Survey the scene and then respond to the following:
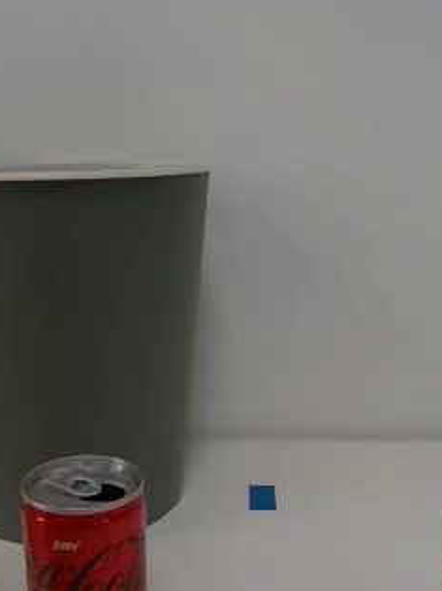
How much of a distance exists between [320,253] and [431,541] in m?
0.236

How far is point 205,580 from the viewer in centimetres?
42.0

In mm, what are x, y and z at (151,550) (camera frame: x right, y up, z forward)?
(-43, -159, 451)

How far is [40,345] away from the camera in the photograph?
1.366ft

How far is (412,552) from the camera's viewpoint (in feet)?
1.495

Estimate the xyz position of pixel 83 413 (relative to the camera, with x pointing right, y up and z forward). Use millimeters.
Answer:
(-82, -70, 435)

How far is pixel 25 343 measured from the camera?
0.415 meters

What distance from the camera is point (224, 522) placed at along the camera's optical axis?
0.487m

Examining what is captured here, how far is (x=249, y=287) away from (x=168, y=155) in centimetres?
12.3

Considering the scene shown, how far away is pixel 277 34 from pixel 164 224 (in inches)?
8.40

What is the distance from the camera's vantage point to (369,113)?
1.876 ft

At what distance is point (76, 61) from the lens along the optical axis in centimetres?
55.7

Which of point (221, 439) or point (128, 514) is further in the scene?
point (221, 439)

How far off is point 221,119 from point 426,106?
0.155m

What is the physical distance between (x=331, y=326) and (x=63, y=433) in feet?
0.859

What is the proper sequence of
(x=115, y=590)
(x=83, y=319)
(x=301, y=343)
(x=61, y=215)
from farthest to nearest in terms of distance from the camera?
(x=301, y=343) > (x=83, y=319) > (x=61, y=215) > (x=115, y=590)

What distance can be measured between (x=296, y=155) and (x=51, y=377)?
10.59 inches

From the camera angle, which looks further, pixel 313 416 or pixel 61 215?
pixel 313 416

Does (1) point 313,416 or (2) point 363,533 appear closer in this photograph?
(2) point 363,533

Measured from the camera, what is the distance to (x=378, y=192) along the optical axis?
0.586m

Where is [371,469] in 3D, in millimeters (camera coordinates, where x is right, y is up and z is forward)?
(116, -135, 571)

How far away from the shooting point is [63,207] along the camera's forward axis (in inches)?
15.33

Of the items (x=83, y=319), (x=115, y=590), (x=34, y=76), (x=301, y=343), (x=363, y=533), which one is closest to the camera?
(x=115, y=590)
